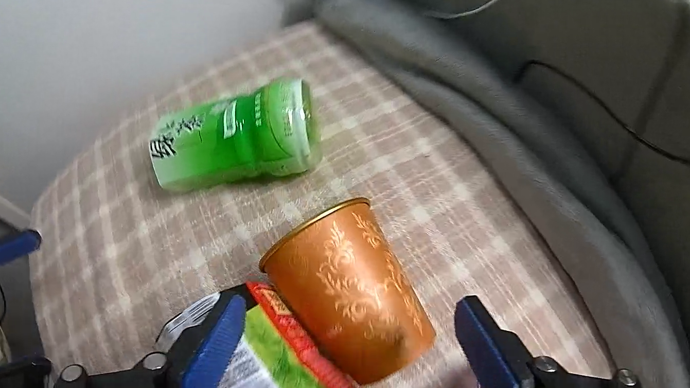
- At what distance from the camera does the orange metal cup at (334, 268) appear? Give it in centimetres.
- Roughly 14.3 cm.
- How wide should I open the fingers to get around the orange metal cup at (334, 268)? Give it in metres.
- Roughly 0.056 m.
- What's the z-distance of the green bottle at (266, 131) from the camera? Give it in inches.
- Roughly 7.2 in.
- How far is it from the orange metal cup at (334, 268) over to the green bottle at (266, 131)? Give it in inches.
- Roughly 3.8 in.
